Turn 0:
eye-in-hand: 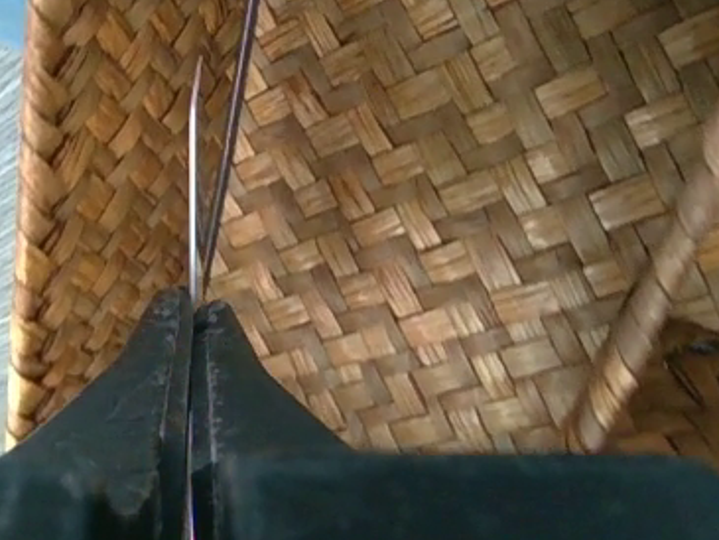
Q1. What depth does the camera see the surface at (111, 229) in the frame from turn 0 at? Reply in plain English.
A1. Seen from the camera, the surface at (111, 229) in the frame from turn 0 lies at a depth of 18.9 cm.

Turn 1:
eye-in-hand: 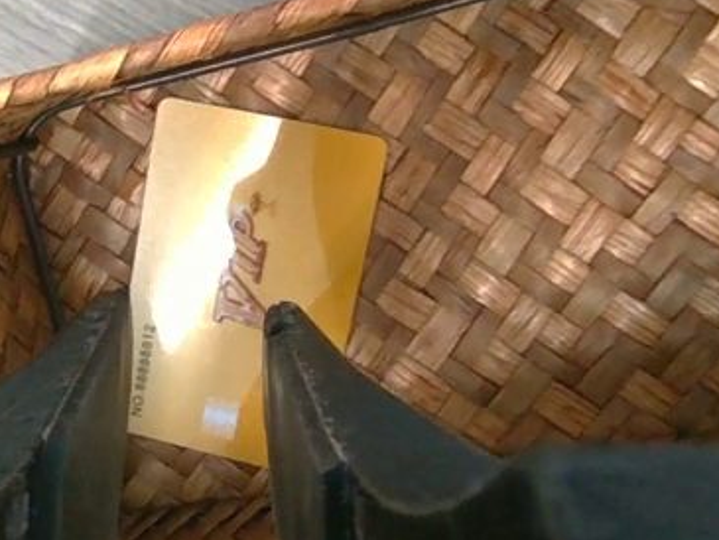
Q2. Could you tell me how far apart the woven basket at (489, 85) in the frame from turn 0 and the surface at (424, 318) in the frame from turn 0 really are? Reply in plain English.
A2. Straight-line distance, the woven basket at (489, 85) in the frame from turn 0 to the surface at (424, 318) in the frame from turn 0: 6.1 cm.

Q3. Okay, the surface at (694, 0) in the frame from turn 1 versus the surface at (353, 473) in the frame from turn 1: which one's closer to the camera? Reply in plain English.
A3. For the surface at (694, 0) in the frame from turn 1 versus the surface at (353, 473) in the frame from turn 1, closer to the camera is the surface at (353, 473) in the frame from turn 1.

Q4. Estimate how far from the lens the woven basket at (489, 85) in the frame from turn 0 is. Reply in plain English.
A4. Seen from the camera, the woven basket at (489, 85) in the frame from turn 0 lies at a depth of 19.1 cm.

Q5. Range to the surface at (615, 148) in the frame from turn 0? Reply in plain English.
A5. Relative to the camera, the surface at (615, 148) in the frame from turn 0 sits at a depth of 18.6 cm.

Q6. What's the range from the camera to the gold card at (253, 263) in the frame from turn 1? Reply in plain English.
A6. Measured from the camera, the gold card at (253, 263) in the frame from turn 1 is 20.5 cm away.

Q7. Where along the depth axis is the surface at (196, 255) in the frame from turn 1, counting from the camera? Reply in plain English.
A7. Looking through the camera, the surface at (196, 255) in the frame from turn 1 is about 20.5 cm away.

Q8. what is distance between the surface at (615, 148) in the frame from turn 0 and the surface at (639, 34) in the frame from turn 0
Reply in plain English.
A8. Between the surface at (615, 148) in the frame from turn 0 and the surface at (639, 34) in the frame from turn 0, the distance is 2.4 cm.

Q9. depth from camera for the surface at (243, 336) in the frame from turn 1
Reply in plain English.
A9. Looking through the camera, the surface at (243, 336) in the frame from turn 1 is about 20.9 cm away.

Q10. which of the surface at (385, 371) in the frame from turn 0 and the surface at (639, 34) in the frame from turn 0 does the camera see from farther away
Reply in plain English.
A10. Between the surface at (385, 371) in the frame from turn 0 and the surface at (639, 34) in the frame from turn 0, the more distant from the lens is the surface at (385, 371) in the frame from turn 0.

